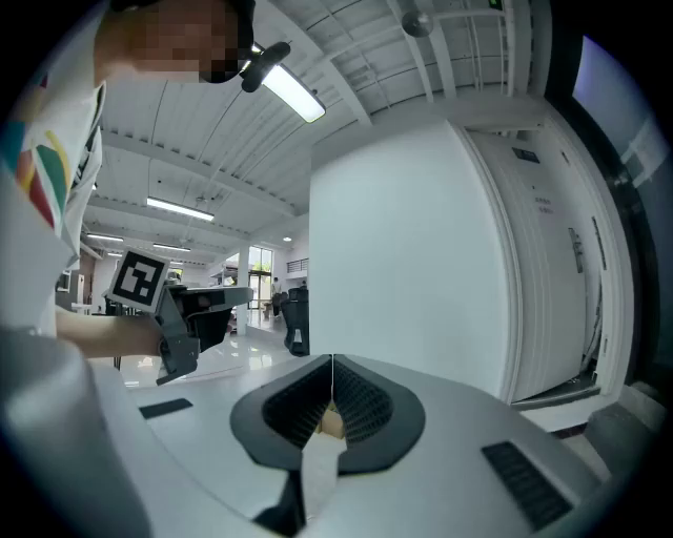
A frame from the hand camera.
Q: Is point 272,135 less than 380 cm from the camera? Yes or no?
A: Yes
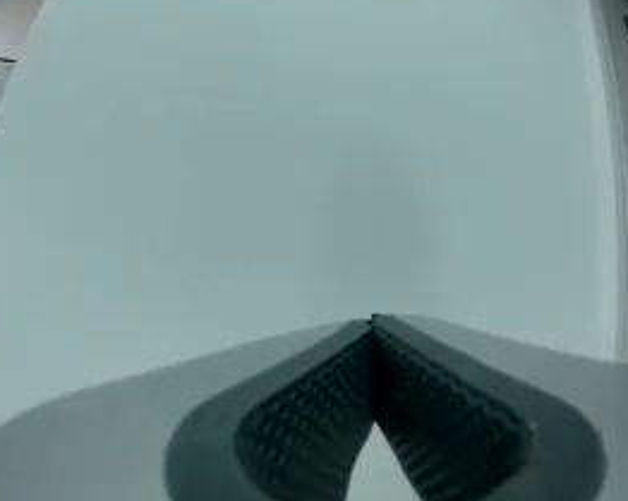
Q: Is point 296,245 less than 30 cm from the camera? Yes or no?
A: No
